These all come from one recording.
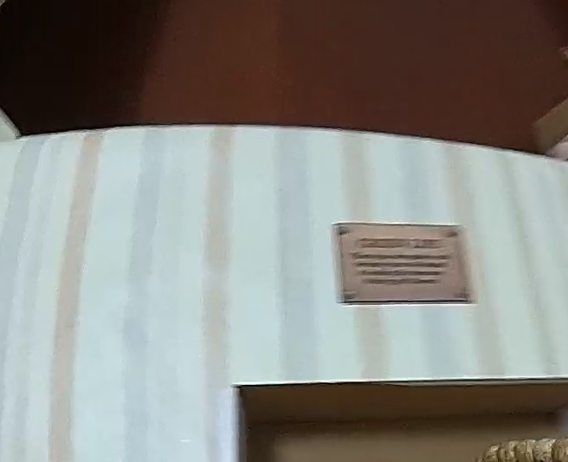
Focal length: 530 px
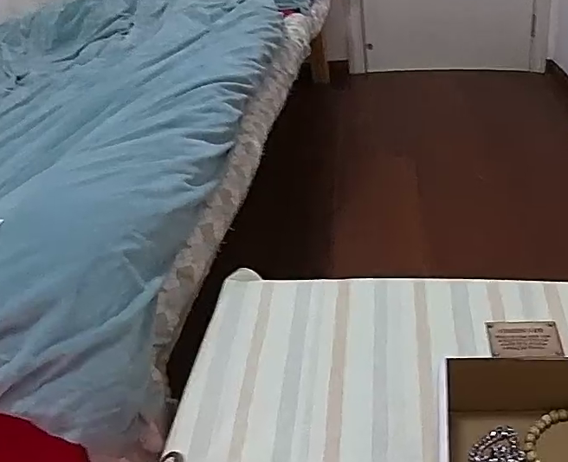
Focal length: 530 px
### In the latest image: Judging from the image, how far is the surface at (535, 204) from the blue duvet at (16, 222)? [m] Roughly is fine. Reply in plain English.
A string stretched from the surface at (535, 204) to the blue duvet at (16, 222) would measure 1.36m.

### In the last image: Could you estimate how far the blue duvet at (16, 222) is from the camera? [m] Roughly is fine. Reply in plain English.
The blue duvet at (16, 222) lies at roughly 0.53m from the camera.

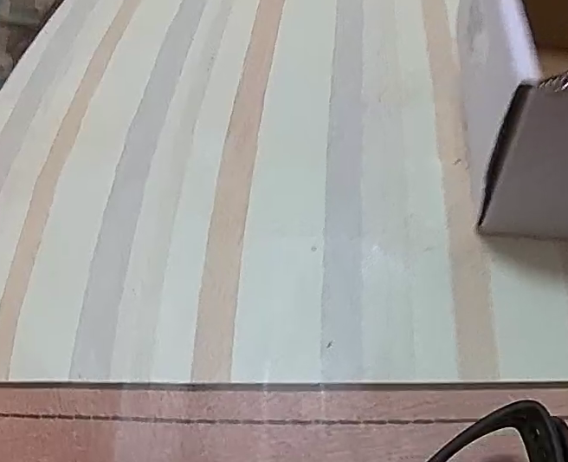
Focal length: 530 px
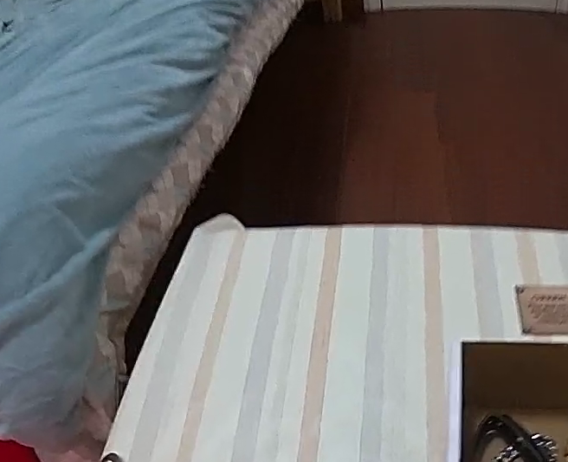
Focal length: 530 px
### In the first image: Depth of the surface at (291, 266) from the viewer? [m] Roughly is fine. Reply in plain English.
The surface at (291, 266) sits 0.29m from the camera.

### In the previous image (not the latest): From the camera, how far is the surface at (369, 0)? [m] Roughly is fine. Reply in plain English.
The camera's distance to the surface at (369, 0) comes out to 0.26m.

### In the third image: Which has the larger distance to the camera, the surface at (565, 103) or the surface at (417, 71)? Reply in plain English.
Of the two, the surface at (565, 103) and the surface at (417, 71), the farther is the surface at (417, 71).

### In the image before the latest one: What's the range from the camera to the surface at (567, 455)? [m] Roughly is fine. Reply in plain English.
The range from the camera to the surface at (567, 455) is 0.10m.

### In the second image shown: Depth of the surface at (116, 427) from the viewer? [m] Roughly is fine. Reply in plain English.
The camera depth at the surface at (116, 427) is 0.48m.

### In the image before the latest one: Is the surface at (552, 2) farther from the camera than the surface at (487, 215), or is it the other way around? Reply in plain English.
Of the surface at (552, 2) and the surface at (487, 215), the more remote from the camera is the surface at (552, 2).

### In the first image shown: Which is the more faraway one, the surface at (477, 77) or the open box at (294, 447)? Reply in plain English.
Of the pair the surface at (477, 77) and the open box at (294, 447), the one farther out is the surface at (477, 77).

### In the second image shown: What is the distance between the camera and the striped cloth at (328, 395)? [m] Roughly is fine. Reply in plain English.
Judging by eye, the striped cloth at (328, 395) is 0.47m from the camera.

